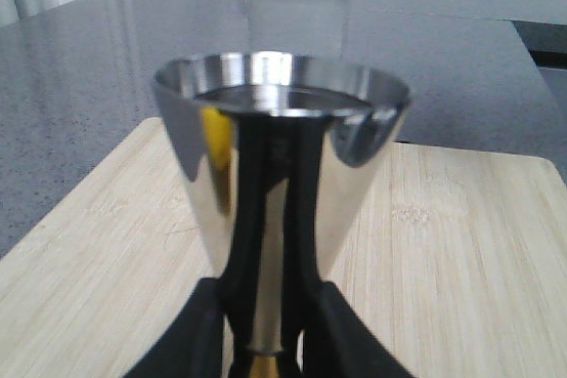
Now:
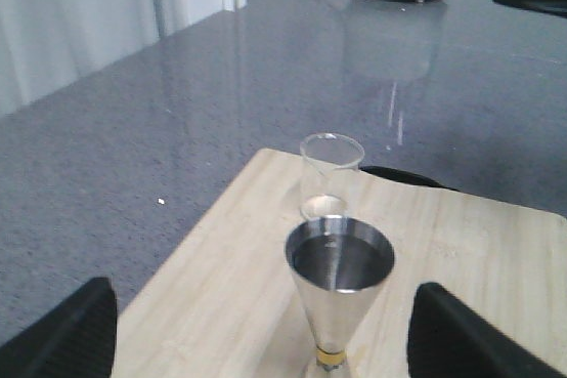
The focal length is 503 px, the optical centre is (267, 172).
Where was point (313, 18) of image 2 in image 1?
out of view
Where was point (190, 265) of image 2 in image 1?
[19, 286]
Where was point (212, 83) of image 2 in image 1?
[84, 59]
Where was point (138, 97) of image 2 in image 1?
out of view
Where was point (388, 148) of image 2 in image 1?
hidden
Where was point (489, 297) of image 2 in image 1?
[489, 271]
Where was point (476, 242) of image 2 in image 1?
[449, 200]
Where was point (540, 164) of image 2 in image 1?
[494, 111]
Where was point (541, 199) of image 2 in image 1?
[507, 147]
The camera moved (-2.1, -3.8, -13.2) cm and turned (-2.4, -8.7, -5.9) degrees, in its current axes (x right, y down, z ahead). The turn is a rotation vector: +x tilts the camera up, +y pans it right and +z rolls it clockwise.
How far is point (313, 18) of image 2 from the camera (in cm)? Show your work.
Same point in image 1: out of view, so can't triangulate
Depth ≈ 93.8 cm
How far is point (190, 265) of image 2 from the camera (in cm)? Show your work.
Same point in image 1: (19, 286)
Lens distortion: small
Without the rotation = (19, 286) rotated by (2.4, 8.7, 5.9) degrees = (101, 237)
Parallax in x = 101 - 190 = -89 px
Pixels from centre = 101 - 267 = -166 px
Depth = (focal length * move right - pixels from centre * move ahead) / parallax = (503 * (-2.1) - (-166) * (-13.2)) / (-89) = (-1056.3 - 2191.2) / (-89) = -3247.5 / (-89) = 36.5 cm
